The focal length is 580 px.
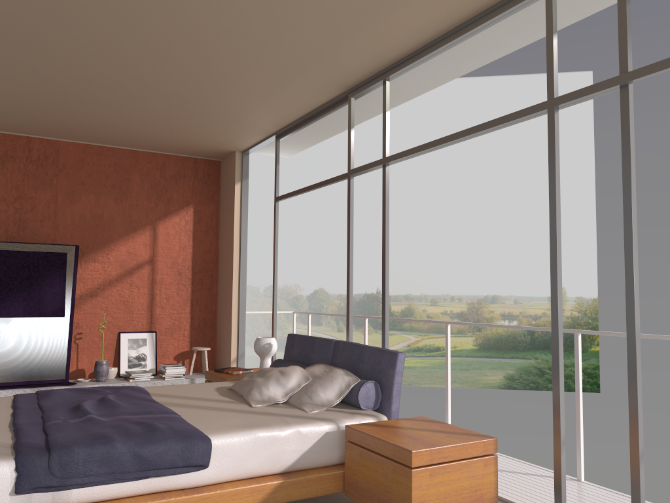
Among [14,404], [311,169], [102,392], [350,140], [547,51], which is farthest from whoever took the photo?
[311,169]

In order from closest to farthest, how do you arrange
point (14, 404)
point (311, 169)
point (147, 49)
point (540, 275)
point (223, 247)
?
point (14, 404)
point (147, 49)
point (223, 247)
point (540, 275)
point (311, 169)

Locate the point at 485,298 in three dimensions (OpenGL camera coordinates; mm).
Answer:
(6022, -1876, -23269)

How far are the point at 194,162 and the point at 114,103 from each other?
7.19 ft

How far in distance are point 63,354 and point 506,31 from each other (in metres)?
5.57

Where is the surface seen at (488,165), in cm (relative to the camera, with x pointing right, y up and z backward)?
(625, 351, -2364)

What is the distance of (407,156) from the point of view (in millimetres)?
4457

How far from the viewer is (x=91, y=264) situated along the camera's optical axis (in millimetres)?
7125

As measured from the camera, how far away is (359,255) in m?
24.3

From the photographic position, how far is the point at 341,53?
14.7 feet

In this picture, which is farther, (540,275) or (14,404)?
(540,275)

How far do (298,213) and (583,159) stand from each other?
11760mm

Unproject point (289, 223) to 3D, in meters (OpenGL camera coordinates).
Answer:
(-1.95, 1.22, -24.88)

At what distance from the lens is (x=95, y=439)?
2792 mm

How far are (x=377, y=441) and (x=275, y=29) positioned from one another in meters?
2.83

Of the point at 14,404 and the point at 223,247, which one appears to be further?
the point at 223,247

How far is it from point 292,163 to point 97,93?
1978cm

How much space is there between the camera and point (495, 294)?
23207 millimetres

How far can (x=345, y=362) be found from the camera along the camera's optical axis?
14.0 ft

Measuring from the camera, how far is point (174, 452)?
9.46 feet

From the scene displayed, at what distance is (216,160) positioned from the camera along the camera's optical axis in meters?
8.01

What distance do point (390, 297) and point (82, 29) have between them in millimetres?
20513

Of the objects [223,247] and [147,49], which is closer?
[147,49]
